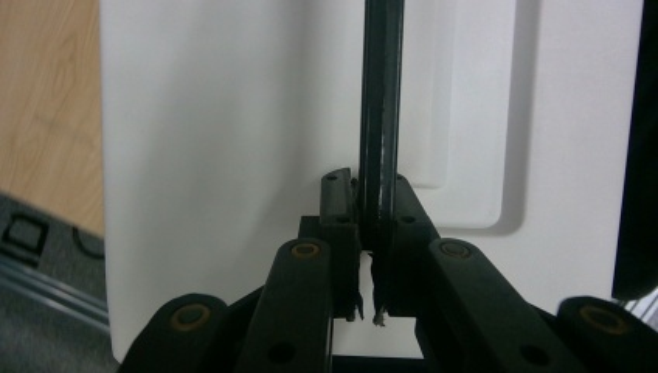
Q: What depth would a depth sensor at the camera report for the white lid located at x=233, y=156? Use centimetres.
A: about 14.4 cm
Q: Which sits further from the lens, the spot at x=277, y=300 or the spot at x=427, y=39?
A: the spot at x=427, y=39
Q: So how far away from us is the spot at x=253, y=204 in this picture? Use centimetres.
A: about 14.8 cm
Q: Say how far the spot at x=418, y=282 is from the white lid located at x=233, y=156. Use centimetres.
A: about 9.6 cm
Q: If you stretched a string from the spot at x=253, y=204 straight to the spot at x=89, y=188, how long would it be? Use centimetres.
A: about 25.9 cm
